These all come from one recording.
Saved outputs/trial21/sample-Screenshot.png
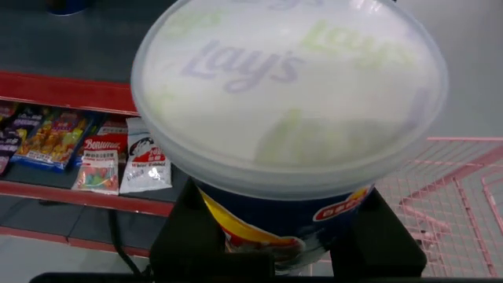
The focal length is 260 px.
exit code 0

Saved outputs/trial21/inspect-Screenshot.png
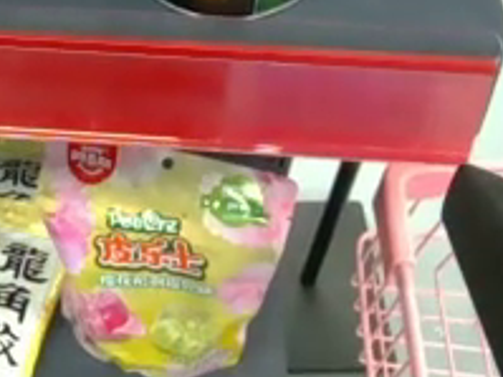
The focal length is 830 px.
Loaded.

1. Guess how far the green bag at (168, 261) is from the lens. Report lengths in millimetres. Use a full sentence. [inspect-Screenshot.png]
The estimated depth of the green bag at (168, 261) from the camera is 569 mm.
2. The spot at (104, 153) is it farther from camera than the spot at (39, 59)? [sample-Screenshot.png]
yes
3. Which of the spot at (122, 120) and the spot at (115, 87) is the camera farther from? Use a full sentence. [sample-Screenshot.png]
Given the spot at (122, 120) and the spot at (115, 87), the farther one from the lens is the spot at (122, 120).
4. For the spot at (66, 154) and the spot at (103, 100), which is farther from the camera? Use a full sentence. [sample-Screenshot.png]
In terms of distance to the camera, between the spot at (66, 154) and the spot at (103, 100) the larger belongs to the spot at (66, 154).
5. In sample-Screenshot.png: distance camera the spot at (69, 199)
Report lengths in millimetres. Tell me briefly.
The depth of the spot at (69, 199) is 712 mm.
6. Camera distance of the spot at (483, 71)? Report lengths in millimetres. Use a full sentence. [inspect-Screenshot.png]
The distance between the lens and the spot at (483, 71) is 308 mm.
